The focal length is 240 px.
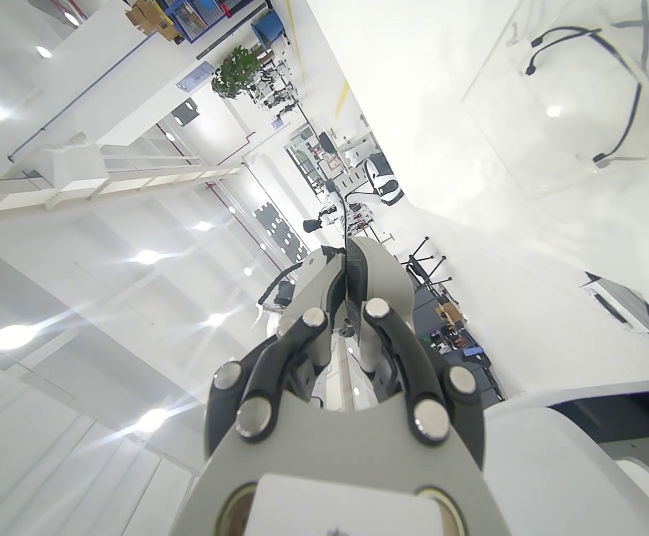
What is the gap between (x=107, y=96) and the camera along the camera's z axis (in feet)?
12.665

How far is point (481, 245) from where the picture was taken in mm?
1898

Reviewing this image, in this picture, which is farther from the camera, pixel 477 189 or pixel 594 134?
pixel 477 189

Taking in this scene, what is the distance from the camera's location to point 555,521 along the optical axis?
0.735ft

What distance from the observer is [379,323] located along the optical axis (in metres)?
0.081

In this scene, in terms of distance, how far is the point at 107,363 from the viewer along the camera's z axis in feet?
13.920

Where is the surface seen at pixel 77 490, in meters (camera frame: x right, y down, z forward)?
(-3.331, 3.012, 3.661)

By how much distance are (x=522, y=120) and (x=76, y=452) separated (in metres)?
5.778

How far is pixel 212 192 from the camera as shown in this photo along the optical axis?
23.694 ft

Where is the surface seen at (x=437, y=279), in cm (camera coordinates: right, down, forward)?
(195.6, 18.2, 382.9)

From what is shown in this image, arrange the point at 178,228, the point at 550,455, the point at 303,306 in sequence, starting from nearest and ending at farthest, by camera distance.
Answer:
1. the point at 303,306
2. the point at 550,455
3. the point at 178,228

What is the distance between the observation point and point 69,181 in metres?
3.951

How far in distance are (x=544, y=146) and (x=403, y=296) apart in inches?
7.36

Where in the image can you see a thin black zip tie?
(344, 237)

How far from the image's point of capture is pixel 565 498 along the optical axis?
0.231 m

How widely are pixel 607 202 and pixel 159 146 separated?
768.8cm

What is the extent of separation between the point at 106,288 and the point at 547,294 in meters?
6.027

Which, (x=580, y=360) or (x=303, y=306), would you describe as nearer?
(x=303, y=306)
